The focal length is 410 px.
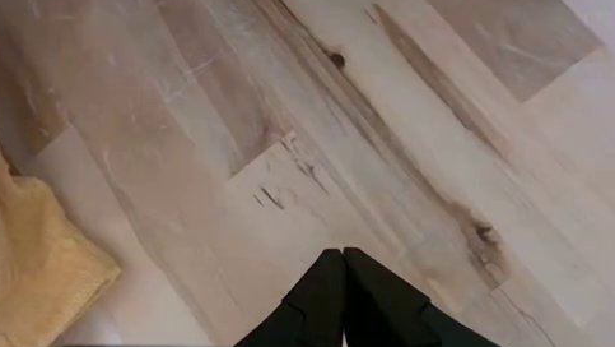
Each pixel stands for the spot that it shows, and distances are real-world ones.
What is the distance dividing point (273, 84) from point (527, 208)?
13.2 centimetres

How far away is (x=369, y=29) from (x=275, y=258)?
4.73 inches

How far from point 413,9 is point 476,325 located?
0.151 m

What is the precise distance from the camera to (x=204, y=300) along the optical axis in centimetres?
19.9

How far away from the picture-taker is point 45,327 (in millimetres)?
174

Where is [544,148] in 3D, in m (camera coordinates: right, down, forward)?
(0.106, -0.011, 0.189)

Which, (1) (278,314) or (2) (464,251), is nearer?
(1) (278,314)

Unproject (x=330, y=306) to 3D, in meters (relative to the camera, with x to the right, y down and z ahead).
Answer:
(0.004, 0.023, 0.070)

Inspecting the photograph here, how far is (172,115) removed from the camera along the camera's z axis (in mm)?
214

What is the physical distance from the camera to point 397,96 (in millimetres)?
200

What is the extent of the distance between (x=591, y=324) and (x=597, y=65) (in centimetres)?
11.4

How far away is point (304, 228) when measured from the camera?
0.197 meters

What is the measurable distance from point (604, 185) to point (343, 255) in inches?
5.86

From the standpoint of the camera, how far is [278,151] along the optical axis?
0.204 meters

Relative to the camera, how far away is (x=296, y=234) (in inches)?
7.77

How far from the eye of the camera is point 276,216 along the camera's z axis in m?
0.200

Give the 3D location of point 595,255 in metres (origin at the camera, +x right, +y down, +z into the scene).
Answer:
(0.125, 0.036, 0.180)

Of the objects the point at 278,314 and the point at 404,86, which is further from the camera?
the point at 404,86

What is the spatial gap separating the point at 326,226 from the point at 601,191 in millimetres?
122

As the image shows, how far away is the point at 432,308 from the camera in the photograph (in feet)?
0.226
